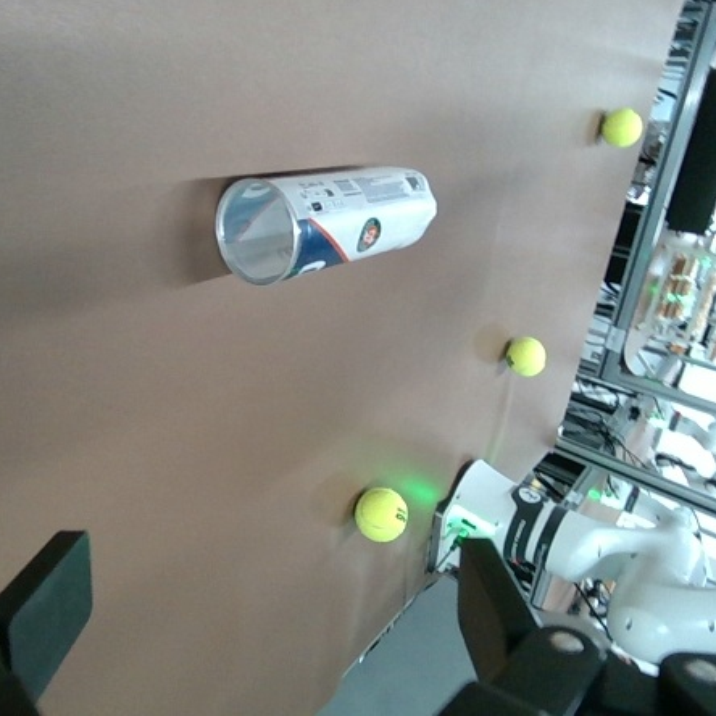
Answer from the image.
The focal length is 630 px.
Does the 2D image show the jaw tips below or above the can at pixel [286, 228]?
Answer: below
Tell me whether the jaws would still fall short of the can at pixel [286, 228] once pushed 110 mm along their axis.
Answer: yep
